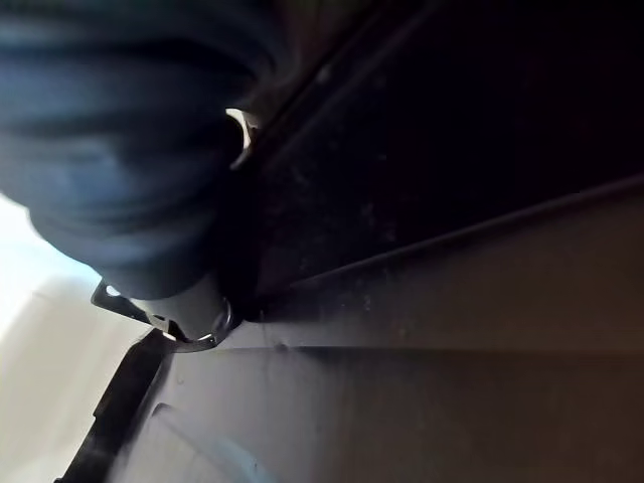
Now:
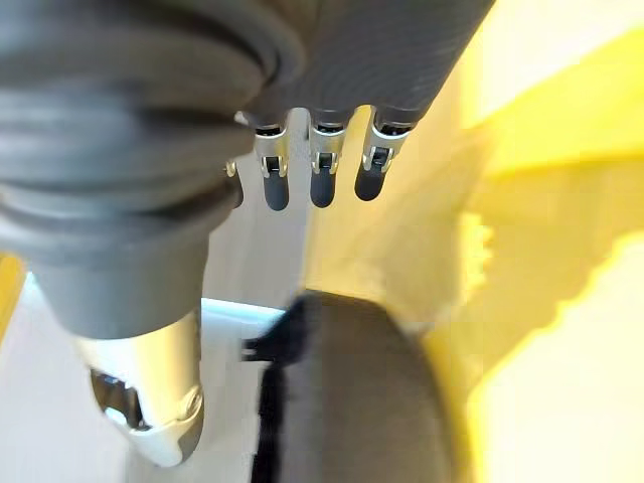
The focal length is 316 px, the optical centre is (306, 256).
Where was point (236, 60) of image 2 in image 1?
on the gripper
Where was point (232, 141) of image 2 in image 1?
on the gripper
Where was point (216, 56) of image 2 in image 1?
on the gripper
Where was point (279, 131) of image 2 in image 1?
moved
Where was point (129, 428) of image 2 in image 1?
on the gripper
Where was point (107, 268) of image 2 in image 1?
moved
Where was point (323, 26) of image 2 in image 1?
moved
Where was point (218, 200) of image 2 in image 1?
on the gripper
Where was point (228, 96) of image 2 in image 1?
on the gripper
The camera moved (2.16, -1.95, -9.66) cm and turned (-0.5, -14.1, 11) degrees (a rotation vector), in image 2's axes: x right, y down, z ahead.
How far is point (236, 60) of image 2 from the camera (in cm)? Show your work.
In image 1: it moves with the camera, so can't triangulate
Depth ~ 5.0 cm
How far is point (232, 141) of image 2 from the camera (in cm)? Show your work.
In image 1: it moves with the camera, so can't triangulate
Depth ~ 5.8 cm
